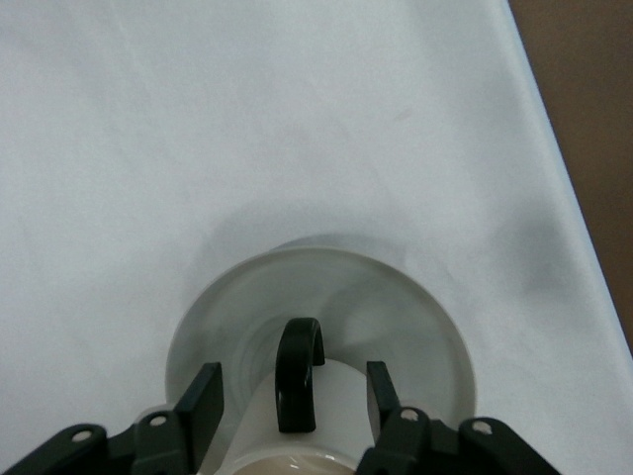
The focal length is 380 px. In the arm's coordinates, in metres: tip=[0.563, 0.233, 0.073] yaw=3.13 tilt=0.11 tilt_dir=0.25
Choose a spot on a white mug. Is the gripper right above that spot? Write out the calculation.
White mug: at (328, 450)
Spot straight below the gripper: (293, 378)
Gap right in the image ~ 0.015 m
Gap up in the image ~ -0.025 m
Image right, in the arm's axes = (cos(yaw), sin(yaw)) = (cos(3.13), sin(3.13)) = (-1.000, 0.012)
Image up, in the arm's axes = (-sin(yaw), cos(yaw)) = (-0.012, -1.000)
Move = gap right * image right + gap up * image up = 0.015 * (-1.000, 0.012) + (-0.025) * (-0.012, -1.000) = (-0.015, 0.025) m
Goal = tip + move = (0.563, 0.233) + (-0.015, 0.025) = (0.548, 0.258) m
Distance to move = sqrt((-0.015)**2 + 0.025**2) = 0.029 m
Lined up (within 0.02 m)? 0.029 >= 0.02, so no
